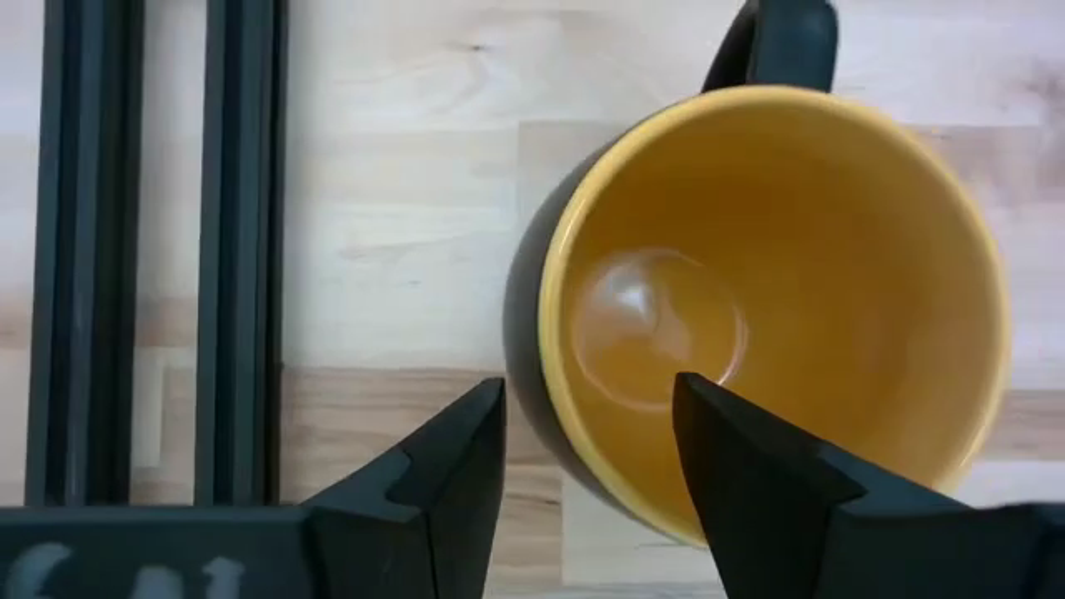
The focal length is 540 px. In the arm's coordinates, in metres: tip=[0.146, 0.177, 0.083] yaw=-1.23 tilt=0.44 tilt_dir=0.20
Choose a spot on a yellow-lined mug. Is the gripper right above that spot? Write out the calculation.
Yellow-lined mug: at (756, 250)
Where the gripper would land: (548, 376)
Error right in the picture ≈ 0.054 m
Error up in the picture ≈ 0.037 m
Picture right, in the arm's axes = (cos(yaw), sin(yaw)) = (cos(-1.23), sin(-1.23)) = (0.334, -0.942)
Picture up, in the arm's axes = (-sin(yaw), cos(yaw)) = (0.942, 0.334)
Move = error right × picture right + error up × picture up = 0.054 × (0.334, -0.942) + 0.037 × (0.942, 0.334) = (0.053, -0.039) m
New position = tip + move = (0.146, 0.177) + (0.053, -0.039) = (0.199, 0.138) m
Distance to move = √(0.053² + (-0.039)²) = 0.066 m
Lined up (within 0.02 m)? 0.066 ≥ 0.02, so no
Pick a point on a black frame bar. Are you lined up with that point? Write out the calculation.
Black frame bar: at (94, 27)
Where the gripper would land: (548, 376)
Error right in the picture ≈ -0.167 m
Error up in the picture ≈ 0.128 m
Picture right, in the arm's axes = (cos(yaw), sin(yaw)) = (cos(-1.23), sin(-1.23)) = (0.334, -0.942)
Picture up, in the arm's axes = (-sin(yaw), cos(yaw)) = (0.942, 0.334)
Move = error right × picture right + error up × picture up = -0.167 × (0.334, -0.942) + 0.128 × (0.942, 0.334) = (0.065, 0.200) m
New position = tip + move = (0.146, 0.177) + (0.065, 0.200) = (0.211, 0.377) m
Distance to move = √(0.065² + 0.200²) = 0.210 m
Lined up (within 0.02 m)? 0.210 ≥ 0.02, so no
